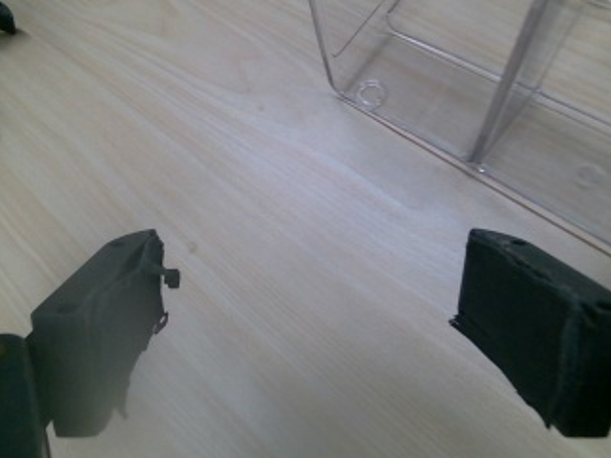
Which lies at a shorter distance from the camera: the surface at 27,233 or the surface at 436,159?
the surface at 436,159
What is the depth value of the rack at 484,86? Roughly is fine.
20 cm
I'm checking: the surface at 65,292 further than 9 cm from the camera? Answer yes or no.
no
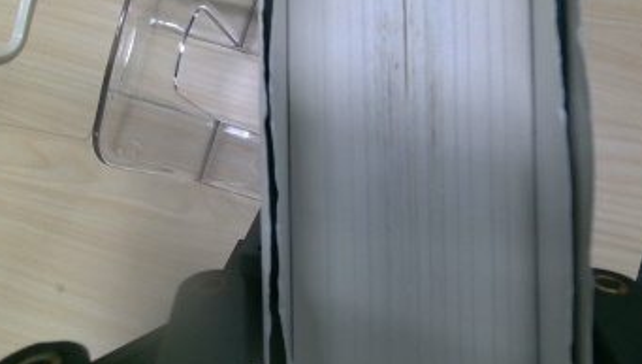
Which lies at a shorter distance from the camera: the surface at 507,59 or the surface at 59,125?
the surface at 507,59
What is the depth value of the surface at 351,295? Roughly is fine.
6 cm
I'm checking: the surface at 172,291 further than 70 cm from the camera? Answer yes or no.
no
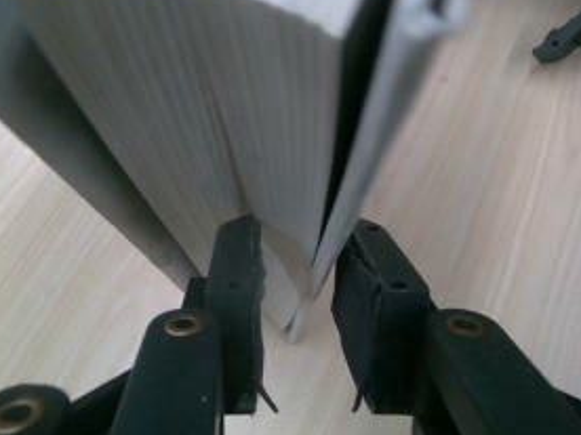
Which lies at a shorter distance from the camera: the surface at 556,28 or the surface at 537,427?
the surface at 537,427
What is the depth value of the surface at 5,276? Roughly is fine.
25 cm
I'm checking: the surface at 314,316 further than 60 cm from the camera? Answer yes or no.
no
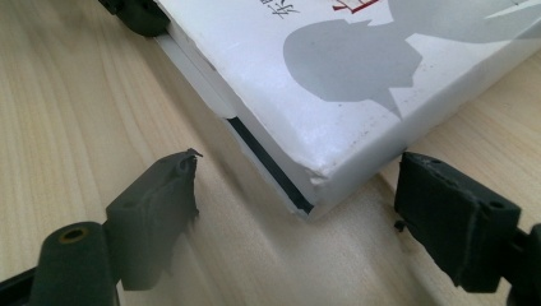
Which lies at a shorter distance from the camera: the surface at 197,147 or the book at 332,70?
the book at 332,70
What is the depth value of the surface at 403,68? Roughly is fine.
8 cm
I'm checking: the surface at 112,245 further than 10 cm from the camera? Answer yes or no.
no
